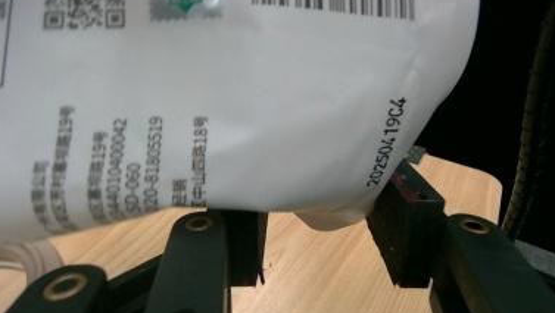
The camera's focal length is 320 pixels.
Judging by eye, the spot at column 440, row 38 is 6.1 cm from the camera.
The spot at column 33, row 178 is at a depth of 7.2 cm.
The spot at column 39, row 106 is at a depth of 7.3 cm.
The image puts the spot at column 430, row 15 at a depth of 6.0 cm.
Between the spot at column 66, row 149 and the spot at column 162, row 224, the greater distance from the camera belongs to the spot at column 162, row 224.
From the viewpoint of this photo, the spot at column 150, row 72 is 6.5 cm away.
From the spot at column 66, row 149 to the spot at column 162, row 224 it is 19.1 cm.
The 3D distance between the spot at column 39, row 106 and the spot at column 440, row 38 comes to 8.7 cm.
